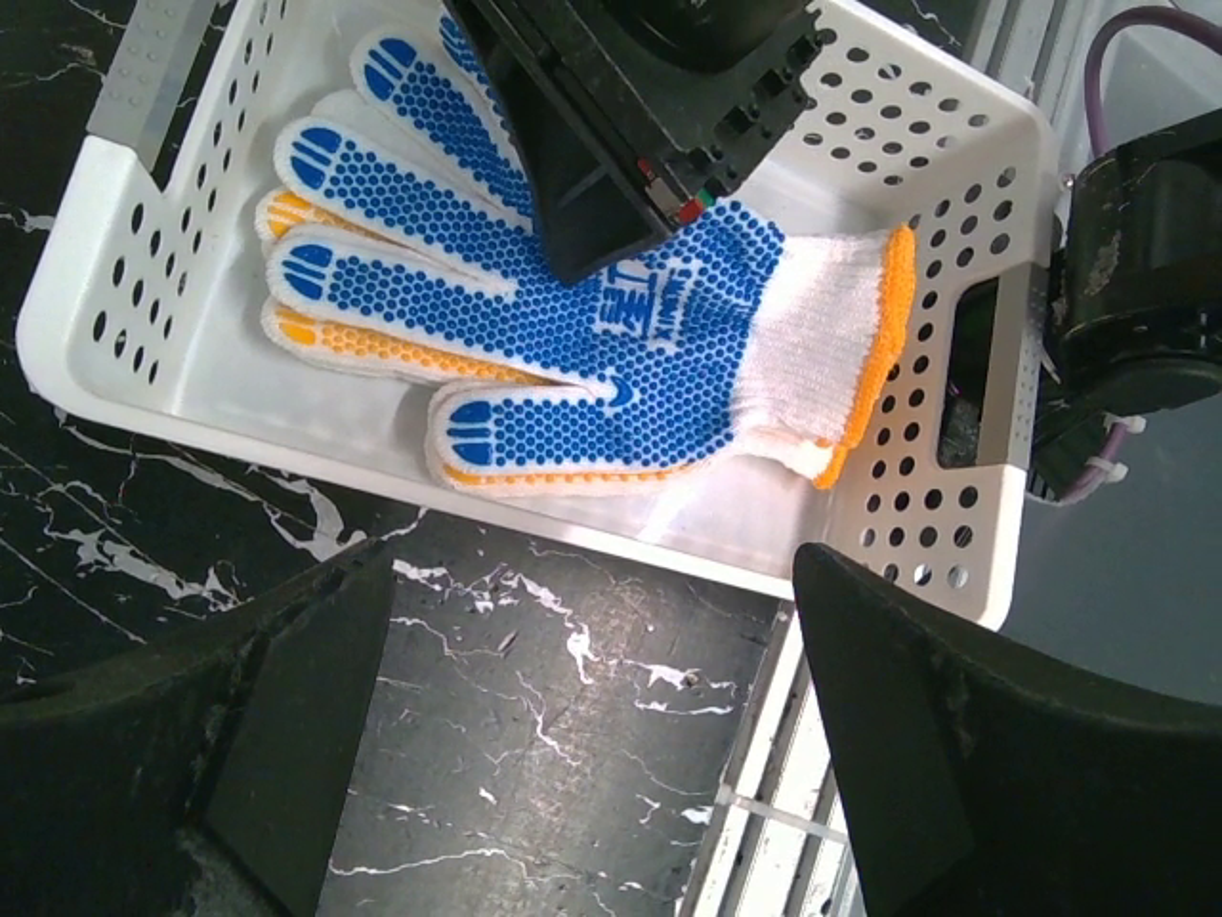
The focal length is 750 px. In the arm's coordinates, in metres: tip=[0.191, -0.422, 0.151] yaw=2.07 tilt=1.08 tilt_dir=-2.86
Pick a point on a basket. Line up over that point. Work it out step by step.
Basket: at (138, 333)
Spot straight below the gripper: (461, 572)
Error right in the image ≈ -0.102 m
Error up in the image ≈ 0.064 m
Image right, in the arm's axes = (cos(yaw), sin(yaw)) = (cos(2.07), sin(2.07)) = (-0.479, 0.878)
Image up, in the arm's axes = (-sin(yaw), cos(yaw)) = (-0.878, -0.479)
Move = error right × image right + error up × image up = -0.102 × (-0.479, 0.878) + 0.064 × (-0.878, -0.479) = (-0.007, -0.120) m
New position = tip + move = (0.191, -0.422) + (-0.007, -0.120) = (0.184, -0.542) m
Length of the move = √((-0.007)² + (-0.120)²) = 0.120 m
Lined up to begin with (within 0.02 m)? 0.120 ≥ 0.02, so no
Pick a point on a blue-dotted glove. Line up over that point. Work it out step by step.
Blue-dotted glove: at (739, 339)
Spot straight below the gripper: (461, 572)
Error right in the image ≈ 0.088 m
Error up in the image ≈ 0.083 m
Image right, in the arm's axes = (cos(yaw), sin(yaw)) = (cos(2.07), sin(2.07)) = (-0.479, 0.878)
Image up, in the arm's axes = (-sin(yaw), cos(yaw)) = (-0.878, -0.479)
Move = error right × image right + error up × image up = 0.088 × (-0.479, 0.878) + 0.083 × (-0.878, -0.479) = (-0.115, 0.038) m
New position = tip + move = (0.191, -0.422) + (-0.115, 0.038) = (0.076, -0.384) m
Length of the move = √((-0.115)² + 0.038²) = 0.121 m
Lined up to begin with (within 0.02 m)? 0.121 ≥ 0.02, so no
